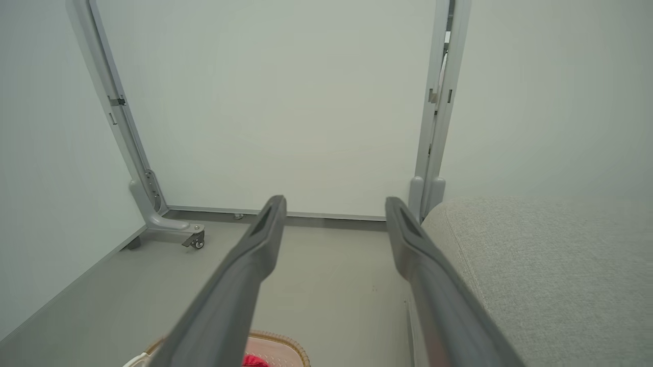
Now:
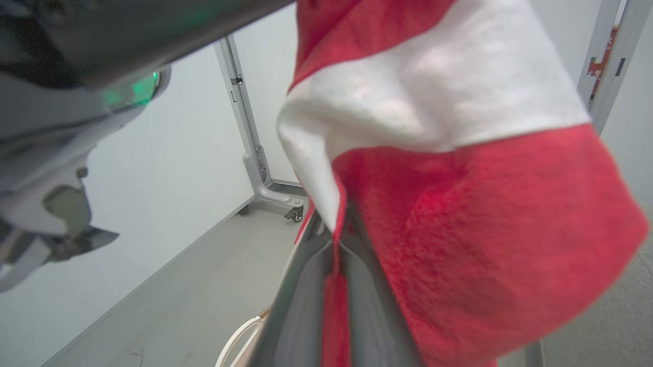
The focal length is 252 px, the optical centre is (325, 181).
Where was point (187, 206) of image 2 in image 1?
[55, 245]
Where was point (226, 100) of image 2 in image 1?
[104, 122]
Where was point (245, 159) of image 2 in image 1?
[131, 186]
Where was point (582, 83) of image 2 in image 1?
[426, 109]
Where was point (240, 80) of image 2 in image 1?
[122, 101]
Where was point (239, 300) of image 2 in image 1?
[127, 346]
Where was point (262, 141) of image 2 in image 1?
[153, 166]
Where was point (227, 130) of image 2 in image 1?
[105, 155]
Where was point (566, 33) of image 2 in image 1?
[409, 70]
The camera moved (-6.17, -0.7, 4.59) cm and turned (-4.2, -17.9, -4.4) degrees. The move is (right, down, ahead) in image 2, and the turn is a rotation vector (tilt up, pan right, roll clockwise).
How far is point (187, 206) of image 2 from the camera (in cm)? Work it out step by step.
Match in image 1: (55, 245)
Lens distortion: too large to triangulate
Depth ≈ 74.4 cm
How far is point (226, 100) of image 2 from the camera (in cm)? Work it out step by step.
Match in image 1: (104, 122)
Lens distortion: too large to triangulate
Depth ≈ 81.1 cm
